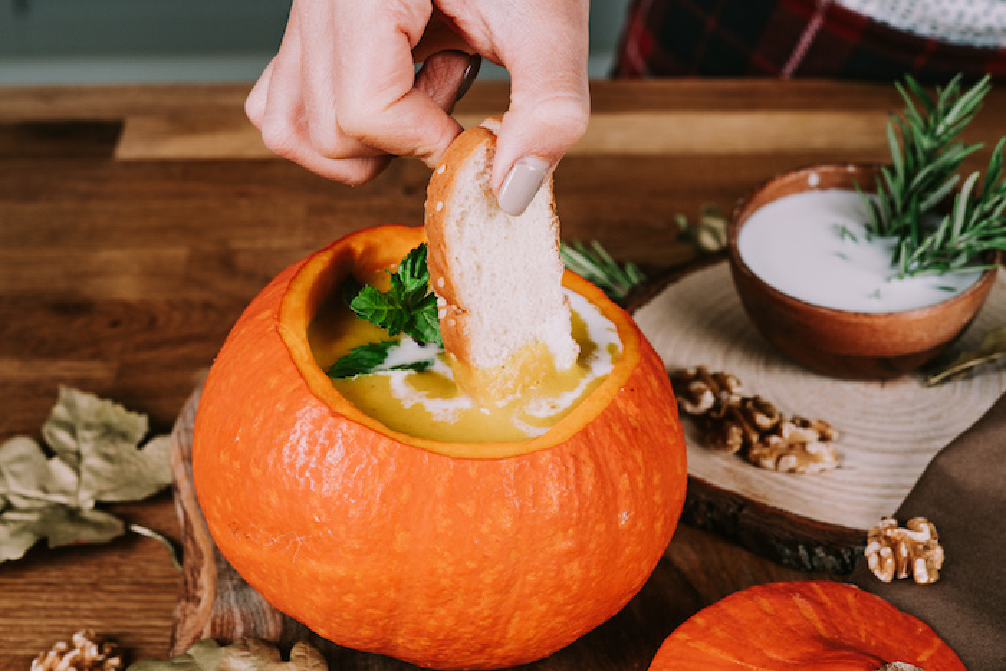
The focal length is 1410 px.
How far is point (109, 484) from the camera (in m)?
0.613
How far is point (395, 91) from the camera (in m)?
0.501
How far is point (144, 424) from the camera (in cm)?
64.1
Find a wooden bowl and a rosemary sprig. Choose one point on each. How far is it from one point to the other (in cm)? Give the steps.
Wooden bowl: at (845, 328), depth ≈ 59.6 cm
Rosemary sprig: at (923, 154), depth ≈ 64.9 cm
Difference in the image plane ≈ 9.4 cm
Depth difference = 64.9 − 59.6 = 5.3 cm
Total distance = √(difference in the image plane² + depth difference²) = √(9.4² + 5.3²) = 10.8 cm
